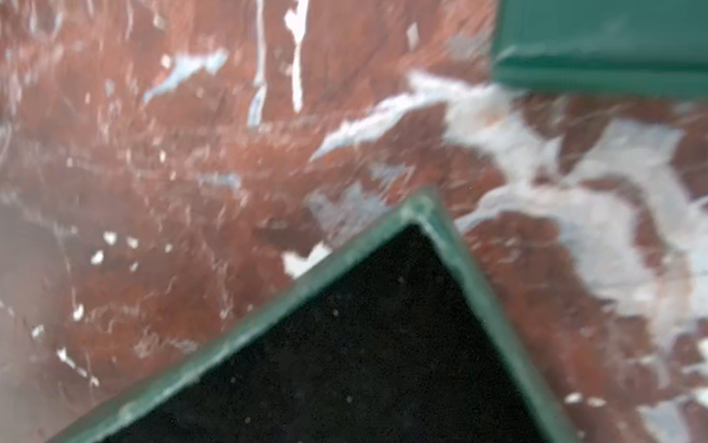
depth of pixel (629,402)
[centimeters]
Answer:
about 10.2 centimeters
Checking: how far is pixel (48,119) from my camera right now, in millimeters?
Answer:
about 130 millimeters
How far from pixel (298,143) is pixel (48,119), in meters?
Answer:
about 0.065 meters
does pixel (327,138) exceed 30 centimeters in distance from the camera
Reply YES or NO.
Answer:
NO
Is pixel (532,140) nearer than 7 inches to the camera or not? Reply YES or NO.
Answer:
YES
